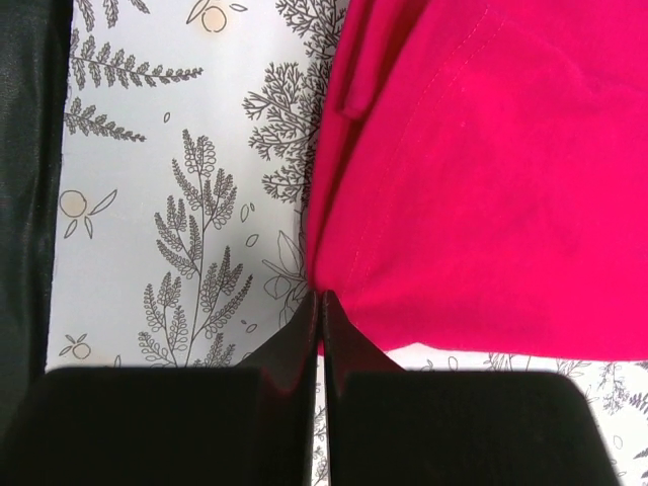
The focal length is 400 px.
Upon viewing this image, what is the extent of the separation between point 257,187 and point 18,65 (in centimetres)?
7.7

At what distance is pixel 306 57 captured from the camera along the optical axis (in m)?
0.132

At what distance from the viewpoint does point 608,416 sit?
21.9 cm

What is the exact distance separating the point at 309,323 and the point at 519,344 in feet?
0.386

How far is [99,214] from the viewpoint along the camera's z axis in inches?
5.07

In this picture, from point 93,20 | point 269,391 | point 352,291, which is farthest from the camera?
point 352,291

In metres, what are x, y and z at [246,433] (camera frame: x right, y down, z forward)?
(-0.007, 0.016, 0.033)

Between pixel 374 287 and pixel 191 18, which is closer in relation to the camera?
pixel 191 18

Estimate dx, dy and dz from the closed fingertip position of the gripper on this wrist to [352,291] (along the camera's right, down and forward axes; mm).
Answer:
(12, -3, 1)

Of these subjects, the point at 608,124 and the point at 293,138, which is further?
the point at 608,124

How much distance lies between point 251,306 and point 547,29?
0.488 feet

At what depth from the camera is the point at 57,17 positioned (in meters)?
0.114

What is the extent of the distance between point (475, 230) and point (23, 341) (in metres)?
0.168

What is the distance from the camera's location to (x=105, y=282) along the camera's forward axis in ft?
0.442

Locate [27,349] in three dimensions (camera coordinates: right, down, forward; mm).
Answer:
(-101, 35, 134)

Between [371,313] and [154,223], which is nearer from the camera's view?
[154,223]

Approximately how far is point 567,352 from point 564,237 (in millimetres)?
59

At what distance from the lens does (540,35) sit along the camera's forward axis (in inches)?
5.62

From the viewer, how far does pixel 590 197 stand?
16.7cm

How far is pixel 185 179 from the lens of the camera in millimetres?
133

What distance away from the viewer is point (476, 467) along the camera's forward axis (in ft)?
0.094

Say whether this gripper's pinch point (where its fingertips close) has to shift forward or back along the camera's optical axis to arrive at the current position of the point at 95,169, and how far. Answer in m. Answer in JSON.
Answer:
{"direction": "back", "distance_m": 0.024}

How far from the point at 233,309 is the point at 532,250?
4.90 inches

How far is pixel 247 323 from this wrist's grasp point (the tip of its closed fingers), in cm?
3.0

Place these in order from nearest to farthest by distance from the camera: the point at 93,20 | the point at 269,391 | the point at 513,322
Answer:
the point at 269,391 → the point at 93,20 → the point at 513,322

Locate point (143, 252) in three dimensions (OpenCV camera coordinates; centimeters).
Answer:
(-6.2, 0.2, 13.5)

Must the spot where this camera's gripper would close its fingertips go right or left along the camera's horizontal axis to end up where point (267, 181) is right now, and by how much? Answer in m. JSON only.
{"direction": "left", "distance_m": 0.018}
